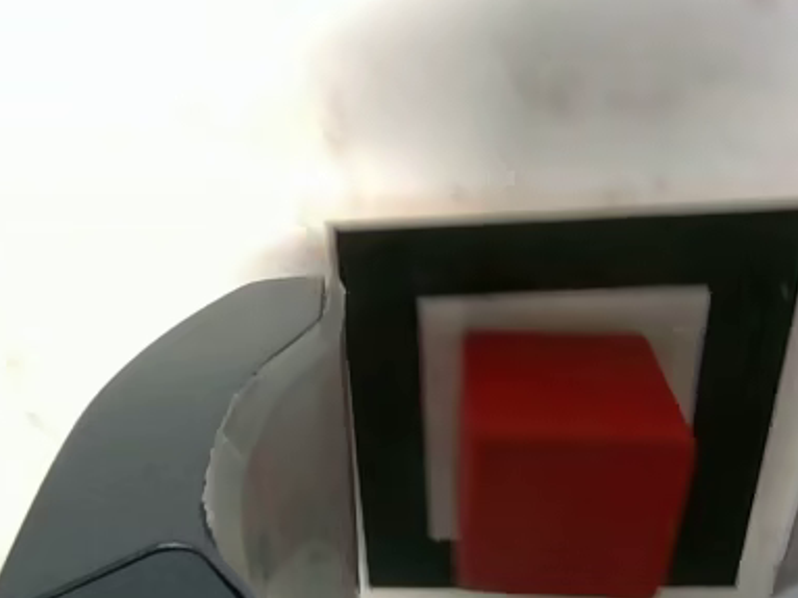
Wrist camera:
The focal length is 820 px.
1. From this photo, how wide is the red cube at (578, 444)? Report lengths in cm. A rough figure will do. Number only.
4
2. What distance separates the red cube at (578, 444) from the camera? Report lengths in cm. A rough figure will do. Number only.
15
